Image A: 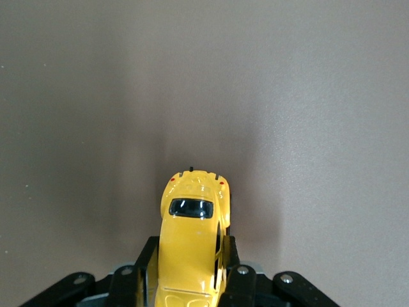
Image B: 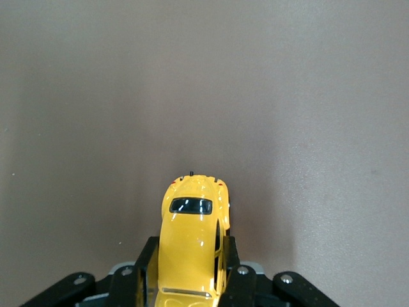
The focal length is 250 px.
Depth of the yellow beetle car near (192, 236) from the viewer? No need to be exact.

Seen from the camera, the yellow beetle car near (192, 236) lies at a depth of 14 cm.

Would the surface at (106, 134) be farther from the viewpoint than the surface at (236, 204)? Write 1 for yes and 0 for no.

1

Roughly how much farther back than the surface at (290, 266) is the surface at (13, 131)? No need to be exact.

In this image, the surface at (13, 131) is behind the surface at (290, 266) by roughly 6 cm.

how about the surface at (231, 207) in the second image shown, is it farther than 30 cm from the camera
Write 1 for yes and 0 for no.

0

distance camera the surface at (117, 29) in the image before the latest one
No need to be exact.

The surface at (117, 29) in the image before the latest one sits 18 cm from the camera.

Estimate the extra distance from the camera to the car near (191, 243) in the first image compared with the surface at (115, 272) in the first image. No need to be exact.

The car near (191, 243) in the first image sits deeper in the scene than the surface at (115, 272) in the first image, by 2 cm.

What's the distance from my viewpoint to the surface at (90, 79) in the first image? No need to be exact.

Along the camera's viewing axis, the surface at (90, 79) in the first image is 19 cm out.

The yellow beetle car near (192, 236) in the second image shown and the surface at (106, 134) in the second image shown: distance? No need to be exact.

distance from the yellow beetle car near (192, 236) in the second image shown to the surface at (106, 134) in the second image shown is roughly 12 cm

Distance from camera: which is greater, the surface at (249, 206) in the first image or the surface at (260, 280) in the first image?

Of the surface at (249, 206) in the first image and the surface at (260, 280) in the first image, the more distant from the viewpoint is the surface at (249, 206) in the first image.

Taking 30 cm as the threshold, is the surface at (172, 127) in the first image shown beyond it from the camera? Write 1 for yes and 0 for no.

0

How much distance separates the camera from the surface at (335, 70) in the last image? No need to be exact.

Measured from the camera, the surface at (335, 70) in the last image is 18 cm away.

